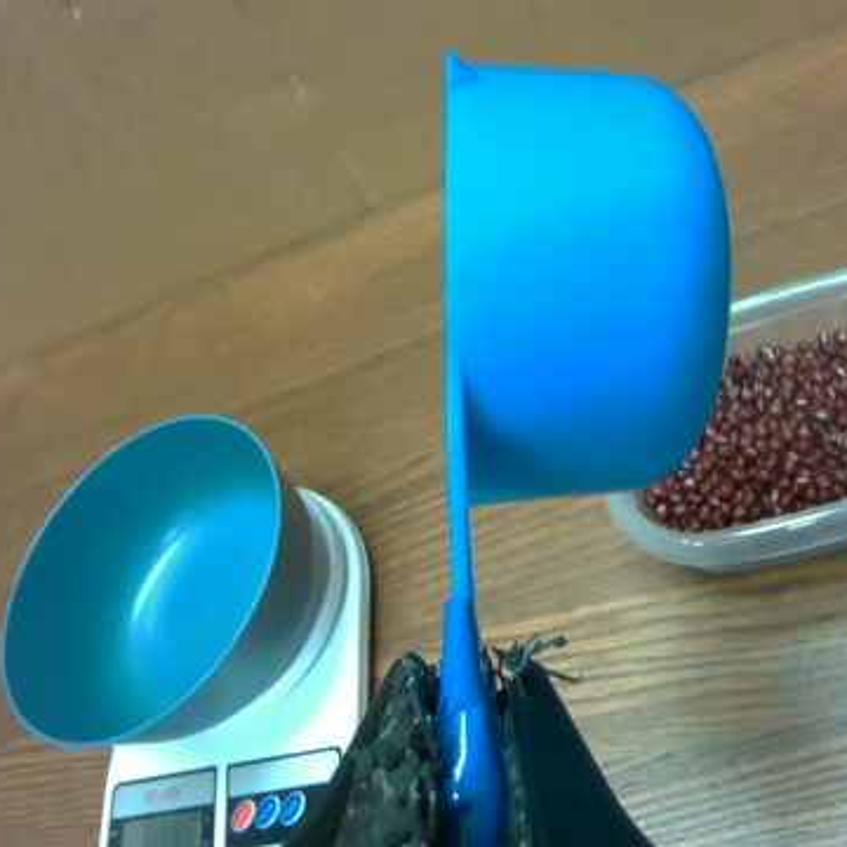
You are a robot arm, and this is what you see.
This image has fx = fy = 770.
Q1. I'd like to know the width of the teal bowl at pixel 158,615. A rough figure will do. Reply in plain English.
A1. Approximately 7 inches.

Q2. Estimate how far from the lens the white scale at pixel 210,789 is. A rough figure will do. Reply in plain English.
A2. It's about 15 inches away.

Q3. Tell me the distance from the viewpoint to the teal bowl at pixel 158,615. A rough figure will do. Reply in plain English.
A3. It's 17 inches away.

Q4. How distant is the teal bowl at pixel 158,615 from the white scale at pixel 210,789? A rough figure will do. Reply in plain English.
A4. About 4 inches.

